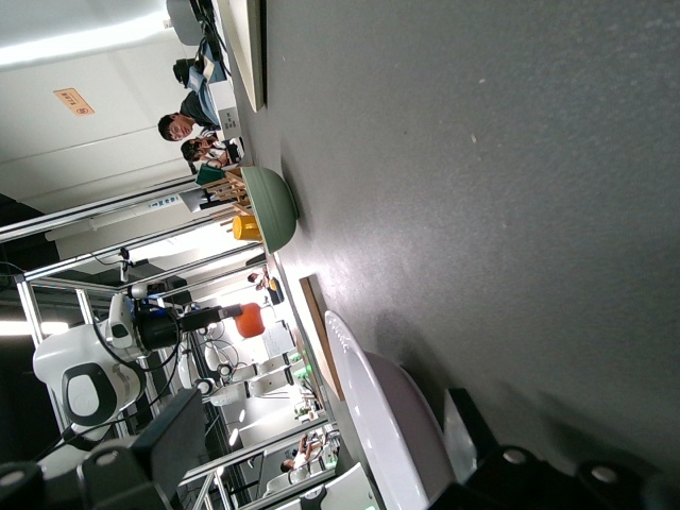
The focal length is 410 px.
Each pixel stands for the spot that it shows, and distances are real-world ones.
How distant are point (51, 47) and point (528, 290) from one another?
3.798m

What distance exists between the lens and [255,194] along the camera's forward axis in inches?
21.56

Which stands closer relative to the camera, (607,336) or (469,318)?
(607,336)

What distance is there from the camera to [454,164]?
0.141 metres

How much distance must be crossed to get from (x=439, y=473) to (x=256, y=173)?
0.453 metres

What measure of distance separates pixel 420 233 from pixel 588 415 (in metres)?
0.099

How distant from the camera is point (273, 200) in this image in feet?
1.824

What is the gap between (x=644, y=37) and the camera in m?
0.070

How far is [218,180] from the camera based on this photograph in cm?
119.2

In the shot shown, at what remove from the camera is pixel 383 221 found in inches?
9.23

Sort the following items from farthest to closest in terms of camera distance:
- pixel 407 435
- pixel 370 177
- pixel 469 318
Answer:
pixel 370 177 → pixel 407 435 → pixel 469 318

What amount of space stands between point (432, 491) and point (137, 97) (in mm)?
4181

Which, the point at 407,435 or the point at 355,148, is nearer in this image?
the point at 407,435

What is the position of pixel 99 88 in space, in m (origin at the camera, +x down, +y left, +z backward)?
(-1.385, 2.019, -3.360)

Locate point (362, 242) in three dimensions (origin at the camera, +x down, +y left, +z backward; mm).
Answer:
(-10, -13, -291)

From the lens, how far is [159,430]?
121mm

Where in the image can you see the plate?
(383, 426)

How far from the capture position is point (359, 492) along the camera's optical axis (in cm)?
77.1
